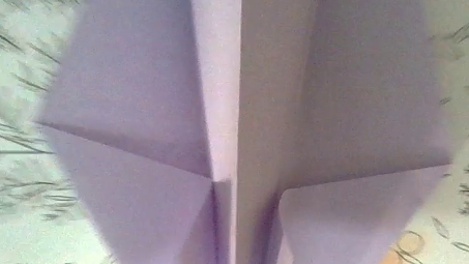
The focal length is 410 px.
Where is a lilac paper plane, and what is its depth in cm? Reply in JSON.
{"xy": [243, 124], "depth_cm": 11.2}
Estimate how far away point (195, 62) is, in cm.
13.3
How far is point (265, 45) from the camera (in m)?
0.110
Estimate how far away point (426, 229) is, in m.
0.139
